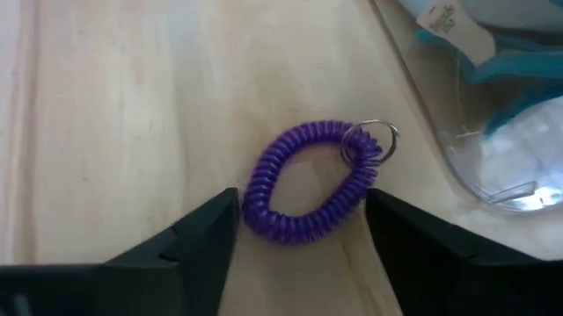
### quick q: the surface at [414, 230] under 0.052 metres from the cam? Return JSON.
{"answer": false}

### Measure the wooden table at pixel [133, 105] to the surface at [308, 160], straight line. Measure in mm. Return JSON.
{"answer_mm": 69}

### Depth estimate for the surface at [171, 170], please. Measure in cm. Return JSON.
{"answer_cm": 9.9}

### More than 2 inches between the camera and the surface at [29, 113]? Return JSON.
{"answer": true}

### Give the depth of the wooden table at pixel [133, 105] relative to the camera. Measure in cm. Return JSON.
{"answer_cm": 10.7}

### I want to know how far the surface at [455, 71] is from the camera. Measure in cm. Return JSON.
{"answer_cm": 13.0}

